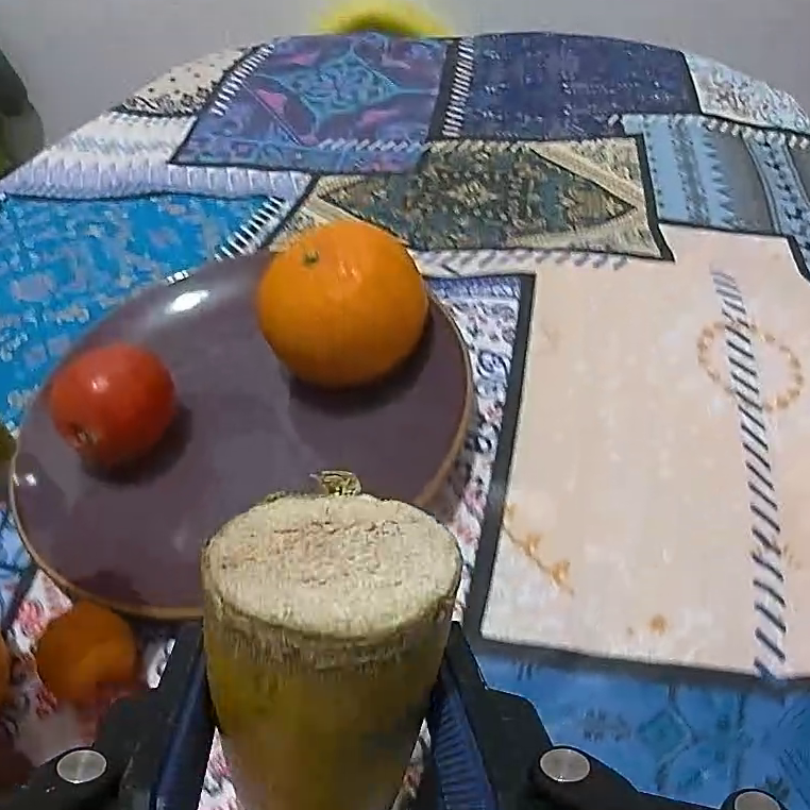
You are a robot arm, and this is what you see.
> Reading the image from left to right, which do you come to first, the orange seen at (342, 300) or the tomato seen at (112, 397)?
The tomato
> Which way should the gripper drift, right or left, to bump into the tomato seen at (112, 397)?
Left
